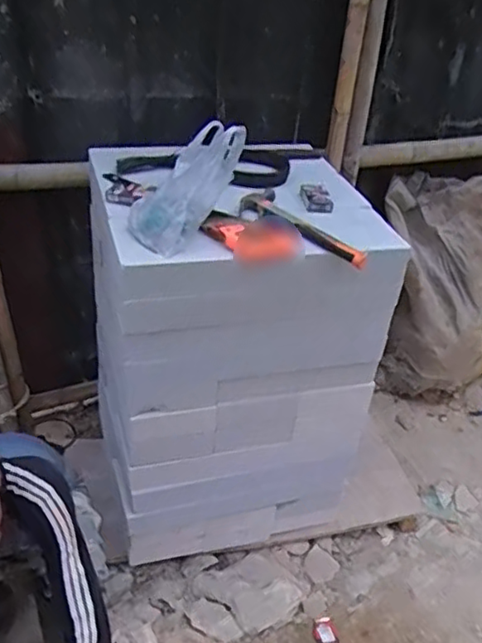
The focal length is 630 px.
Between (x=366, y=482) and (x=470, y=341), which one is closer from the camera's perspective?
(x=366, y=482)

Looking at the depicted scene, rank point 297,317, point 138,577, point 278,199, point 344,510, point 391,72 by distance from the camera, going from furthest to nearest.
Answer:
point 391,72 → point 344,510 → point 138,577 → point 278,199 → point 297,317

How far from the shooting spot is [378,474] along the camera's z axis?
2.095 meters

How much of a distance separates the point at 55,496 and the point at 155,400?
36.5 centimetres

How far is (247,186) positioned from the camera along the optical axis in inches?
56.52

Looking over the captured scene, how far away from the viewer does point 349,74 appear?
2044mm

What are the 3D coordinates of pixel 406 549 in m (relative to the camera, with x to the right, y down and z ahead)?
(0.509, 0.703, 1.908)

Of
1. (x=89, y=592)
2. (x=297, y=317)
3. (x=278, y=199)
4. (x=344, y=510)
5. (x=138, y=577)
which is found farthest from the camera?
(x=344, y=510)

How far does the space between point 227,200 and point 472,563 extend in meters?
1.345

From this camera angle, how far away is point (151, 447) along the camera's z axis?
4.884ft

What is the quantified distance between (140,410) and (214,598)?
64.2cm

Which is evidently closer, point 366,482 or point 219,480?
point 219,480

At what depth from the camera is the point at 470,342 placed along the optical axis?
233.9cm

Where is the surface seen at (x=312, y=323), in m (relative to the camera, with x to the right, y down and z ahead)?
(0.162, 0.006, 1.433)

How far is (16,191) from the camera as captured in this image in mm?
1758

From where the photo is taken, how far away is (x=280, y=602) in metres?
1.712

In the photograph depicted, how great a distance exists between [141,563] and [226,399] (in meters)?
0.595

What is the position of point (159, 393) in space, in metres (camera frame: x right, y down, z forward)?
(-0.185, 0.163, 1.421)

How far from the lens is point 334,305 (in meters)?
1.421

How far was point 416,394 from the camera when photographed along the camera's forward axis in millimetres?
2466

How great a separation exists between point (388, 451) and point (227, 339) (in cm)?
106.8

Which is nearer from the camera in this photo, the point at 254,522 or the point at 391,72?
the point at 254,522

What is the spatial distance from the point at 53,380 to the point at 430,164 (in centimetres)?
159.1
